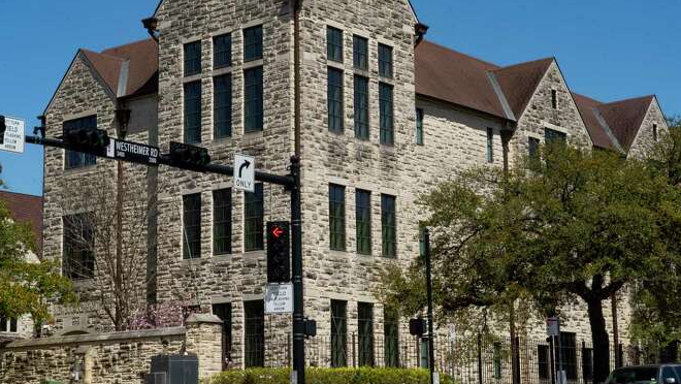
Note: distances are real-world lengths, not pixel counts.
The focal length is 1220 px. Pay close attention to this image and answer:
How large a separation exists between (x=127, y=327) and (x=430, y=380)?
11.4 metres

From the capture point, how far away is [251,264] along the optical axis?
39.2 m

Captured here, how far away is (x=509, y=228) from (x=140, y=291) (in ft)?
44.6

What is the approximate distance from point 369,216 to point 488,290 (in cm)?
556

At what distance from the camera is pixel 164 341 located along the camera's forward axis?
34.5 metres

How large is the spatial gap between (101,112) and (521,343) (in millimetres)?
18035

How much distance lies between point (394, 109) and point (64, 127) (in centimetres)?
1300

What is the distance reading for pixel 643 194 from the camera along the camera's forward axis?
37.4m

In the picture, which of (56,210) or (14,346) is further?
(56,210)

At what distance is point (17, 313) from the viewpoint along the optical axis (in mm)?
38561

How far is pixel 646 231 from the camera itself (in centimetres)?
3564

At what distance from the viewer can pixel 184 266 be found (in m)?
41.0

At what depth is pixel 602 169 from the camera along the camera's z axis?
37.7 meters

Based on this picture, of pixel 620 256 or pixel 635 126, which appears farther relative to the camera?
pixel 635 126

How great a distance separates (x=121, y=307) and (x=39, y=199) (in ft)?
91.0

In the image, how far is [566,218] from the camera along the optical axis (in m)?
36.8

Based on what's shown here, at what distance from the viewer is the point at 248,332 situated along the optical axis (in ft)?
128

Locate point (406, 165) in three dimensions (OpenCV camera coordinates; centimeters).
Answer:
(229, -92, 4289)

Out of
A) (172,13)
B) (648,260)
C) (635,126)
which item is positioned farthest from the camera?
(635,126)

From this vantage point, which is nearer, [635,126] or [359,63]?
[359,63]

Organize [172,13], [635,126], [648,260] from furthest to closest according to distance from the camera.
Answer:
[635,126]
[172,13]
[648,260]

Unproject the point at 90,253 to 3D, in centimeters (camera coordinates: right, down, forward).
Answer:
(-923, 226, 4530)

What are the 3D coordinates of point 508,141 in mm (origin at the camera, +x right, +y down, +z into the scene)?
(6712, -2004, 48972)
